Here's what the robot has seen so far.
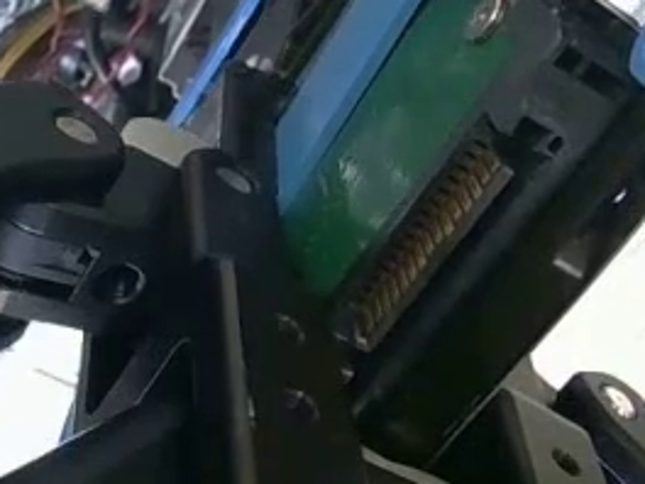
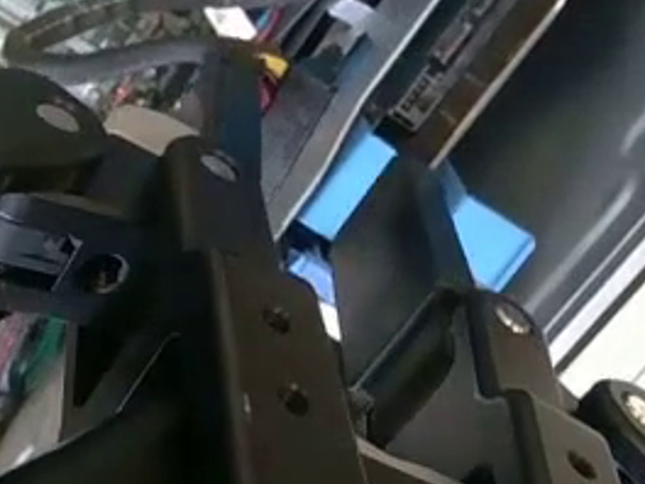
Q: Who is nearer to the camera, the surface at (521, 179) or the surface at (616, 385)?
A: the surface at (616, 385)
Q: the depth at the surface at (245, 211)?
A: 11.2 centimetres
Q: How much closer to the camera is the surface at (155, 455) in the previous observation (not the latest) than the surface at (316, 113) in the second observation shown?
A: 16.6 centimetres
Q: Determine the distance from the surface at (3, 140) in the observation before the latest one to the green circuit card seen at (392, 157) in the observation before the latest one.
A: 4.3 centimetres
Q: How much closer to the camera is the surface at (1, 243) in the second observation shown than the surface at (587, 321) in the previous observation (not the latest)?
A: 40.6 centimetres
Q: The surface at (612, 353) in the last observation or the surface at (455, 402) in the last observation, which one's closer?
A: the surface at (455, 402) in the last observation
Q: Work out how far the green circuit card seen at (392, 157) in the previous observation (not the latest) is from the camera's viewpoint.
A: 11.1 centimetres
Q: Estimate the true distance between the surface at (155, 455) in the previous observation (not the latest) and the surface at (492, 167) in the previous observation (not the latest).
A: 4.4 centimetres
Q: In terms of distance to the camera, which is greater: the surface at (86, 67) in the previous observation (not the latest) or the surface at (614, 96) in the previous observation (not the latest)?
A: the surface at (86, 67) in the previous observation (not the latest)
